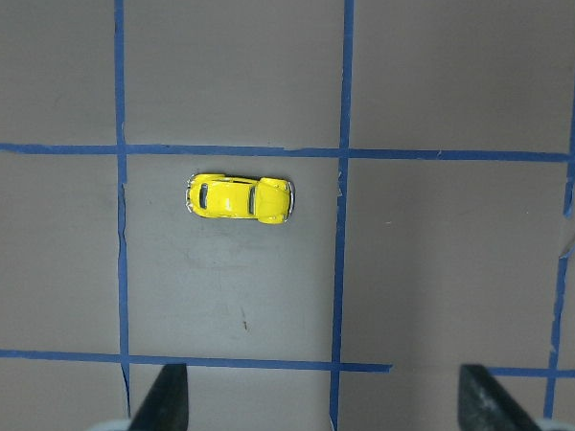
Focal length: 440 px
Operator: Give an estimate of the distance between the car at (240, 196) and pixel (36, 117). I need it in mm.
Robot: 244 mm
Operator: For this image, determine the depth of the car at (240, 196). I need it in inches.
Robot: 17.6 in
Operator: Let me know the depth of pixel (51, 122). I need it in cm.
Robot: 48.1 cm
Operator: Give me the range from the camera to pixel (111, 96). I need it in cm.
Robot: 47.7 cm
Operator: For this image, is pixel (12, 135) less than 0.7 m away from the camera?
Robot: Yes
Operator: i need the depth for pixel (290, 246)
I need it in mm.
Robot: 490 mm
